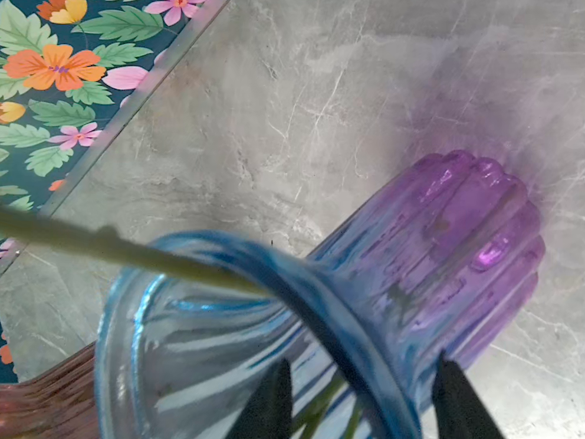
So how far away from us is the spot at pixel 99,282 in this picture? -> 59.7 cm, roughly.
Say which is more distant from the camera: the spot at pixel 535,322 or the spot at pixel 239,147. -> The spot at pixel 239,147 is deeper.
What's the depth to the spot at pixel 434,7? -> Looks like 25.5 cm.
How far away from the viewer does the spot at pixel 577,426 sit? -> About 25.5 cm from the camera.
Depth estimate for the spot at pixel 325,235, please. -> Approximately 35.2 cm.
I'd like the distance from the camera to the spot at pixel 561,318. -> It's 24.7 cm away.
